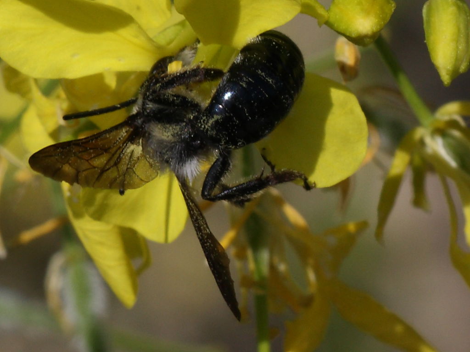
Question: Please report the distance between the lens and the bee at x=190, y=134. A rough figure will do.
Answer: The bee at x=190, y=134 sits about 7 cm away.

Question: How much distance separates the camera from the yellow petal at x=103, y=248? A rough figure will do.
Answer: The camera is 8 cm from the yellow petal at x=103, y=248.

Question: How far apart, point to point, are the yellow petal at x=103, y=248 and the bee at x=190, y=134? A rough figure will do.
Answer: 1 cm or so.

